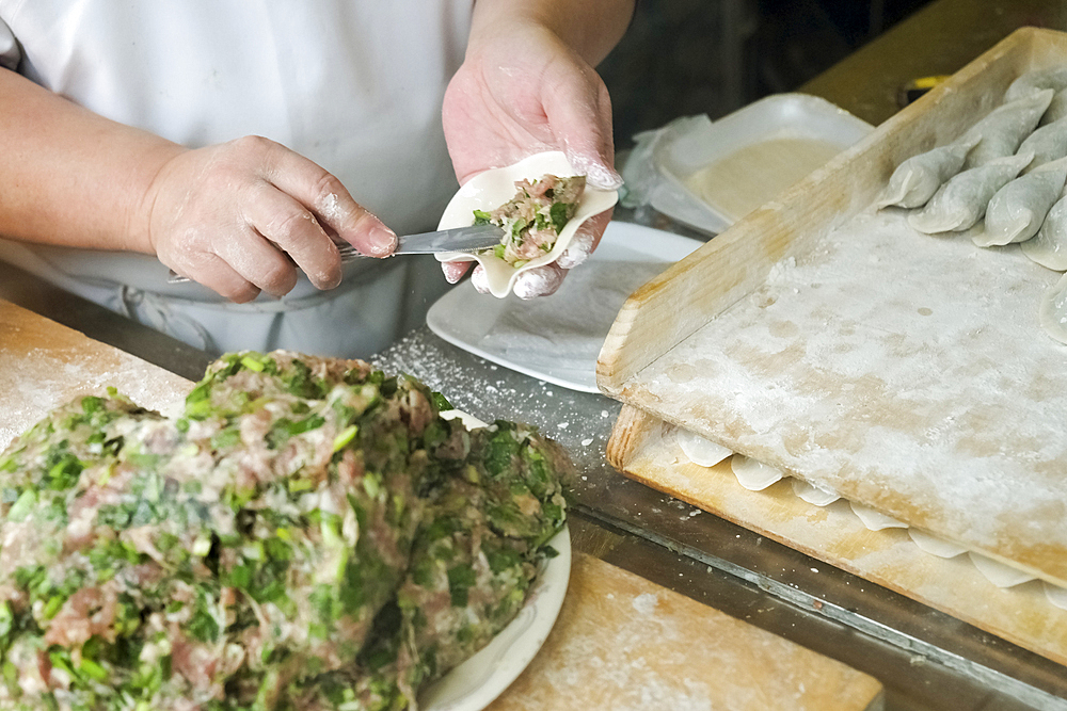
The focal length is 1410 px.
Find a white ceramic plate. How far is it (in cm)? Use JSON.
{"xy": [562, 313], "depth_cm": 85.8}
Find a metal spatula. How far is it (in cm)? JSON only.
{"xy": [423, 243], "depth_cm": 74.8}
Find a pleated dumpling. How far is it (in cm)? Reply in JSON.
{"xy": [967, 196], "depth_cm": 82.0}
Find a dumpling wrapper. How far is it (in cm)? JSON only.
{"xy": [505, 191], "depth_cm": 83.5}
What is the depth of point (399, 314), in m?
1.005
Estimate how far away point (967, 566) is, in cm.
64.8
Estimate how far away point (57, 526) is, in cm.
56.6
